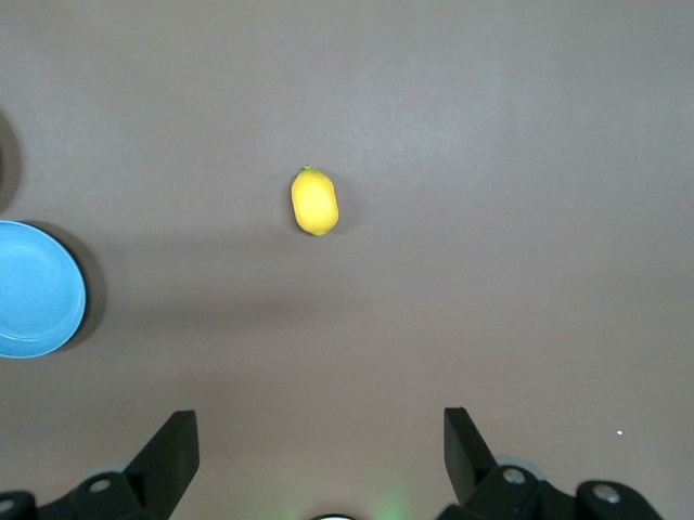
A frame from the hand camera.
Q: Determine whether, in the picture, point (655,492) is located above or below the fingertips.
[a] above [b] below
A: b
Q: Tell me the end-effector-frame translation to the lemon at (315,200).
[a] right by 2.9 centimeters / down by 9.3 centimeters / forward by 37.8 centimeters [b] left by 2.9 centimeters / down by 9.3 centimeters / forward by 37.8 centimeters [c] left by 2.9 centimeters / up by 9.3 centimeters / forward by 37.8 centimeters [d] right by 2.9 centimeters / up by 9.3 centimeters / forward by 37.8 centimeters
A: c
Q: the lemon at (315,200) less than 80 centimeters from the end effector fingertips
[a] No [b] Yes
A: b
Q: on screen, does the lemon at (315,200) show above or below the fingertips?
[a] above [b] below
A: a
